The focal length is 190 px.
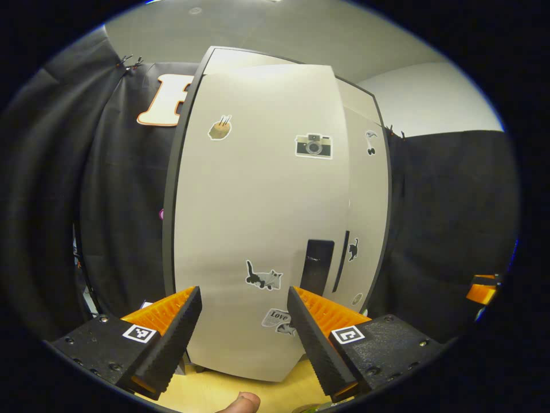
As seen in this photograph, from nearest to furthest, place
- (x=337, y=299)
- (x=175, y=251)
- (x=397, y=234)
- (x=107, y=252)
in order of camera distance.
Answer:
(x=175, y=251), (x=337, y=299), (x=107, y=252), (x=397, y=234)

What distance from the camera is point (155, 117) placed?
0.48m

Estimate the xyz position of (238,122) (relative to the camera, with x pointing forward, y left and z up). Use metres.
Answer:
(0.260, 0.054, 0.153)

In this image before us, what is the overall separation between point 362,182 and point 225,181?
0.28 meters

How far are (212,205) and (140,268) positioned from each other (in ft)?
1.83

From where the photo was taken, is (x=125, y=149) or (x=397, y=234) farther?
(x=397, y=234)

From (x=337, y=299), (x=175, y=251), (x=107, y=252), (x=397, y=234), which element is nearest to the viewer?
(x=175, y=251)

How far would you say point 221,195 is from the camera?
0.824 ft

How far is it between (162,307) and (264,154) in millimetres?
249

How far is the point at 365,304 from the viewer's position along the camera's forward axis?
0.40m

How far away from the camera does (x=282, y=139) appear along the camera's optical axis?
10.52 inches

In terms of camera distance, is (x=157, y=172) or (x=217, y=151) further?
(x=157, y=172)

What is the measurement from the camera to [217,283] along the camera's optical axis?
0.25m

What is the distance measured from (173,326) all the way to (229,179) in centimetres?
22.0

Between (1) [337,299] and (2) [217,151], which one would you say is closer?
(2) [217,151]

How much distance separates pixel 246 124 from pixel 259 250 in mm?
221

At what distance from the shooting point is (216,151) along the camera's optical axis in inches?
9.94

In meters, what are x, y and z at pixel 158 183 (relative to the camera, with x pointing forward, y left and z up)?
(0.538, 0.397, 0.095)

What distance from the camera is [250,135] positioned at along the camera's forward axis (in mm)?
262

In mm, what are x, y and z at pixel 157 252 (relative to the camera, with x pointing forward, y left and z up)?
(550, 422, -194)

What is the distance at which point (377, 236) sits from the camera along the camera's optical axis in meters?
0.39

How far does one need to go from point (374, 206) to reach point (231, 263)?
331 mm

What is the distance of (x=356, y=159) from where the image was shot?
347 millimetres
